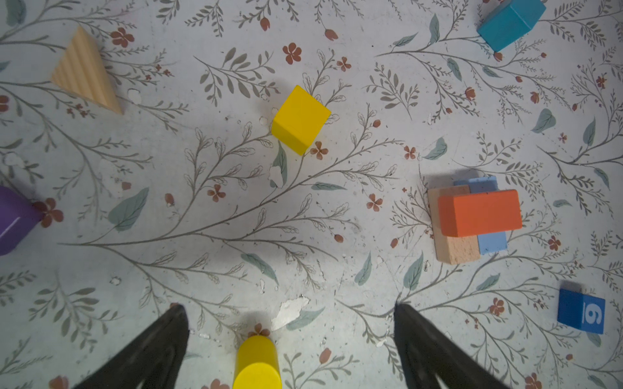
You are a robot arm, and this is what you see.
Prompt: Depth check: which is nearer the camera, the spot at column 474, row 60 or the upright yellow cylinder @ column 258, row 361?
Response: upright yellow cylinder @ column 258, row 361

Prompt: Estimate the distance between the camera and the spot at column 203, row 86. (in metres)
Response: 0.17

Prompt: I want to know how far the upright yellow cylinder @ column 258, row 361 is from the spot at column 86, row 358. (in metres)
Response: 0.12

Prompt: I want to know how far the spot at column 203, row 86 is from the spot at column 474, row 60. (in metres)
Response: 0.25

